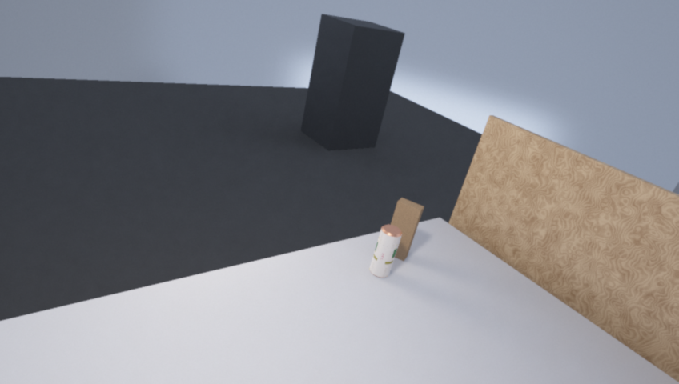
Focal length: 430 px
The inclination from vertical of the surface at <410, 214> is 0°.
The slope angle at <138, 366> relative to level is 0°.
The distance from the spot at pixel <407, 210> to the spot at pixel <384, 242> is 5 in.
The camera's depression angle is 26°.
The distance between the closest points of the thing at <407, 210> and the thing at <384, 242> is 3 in.
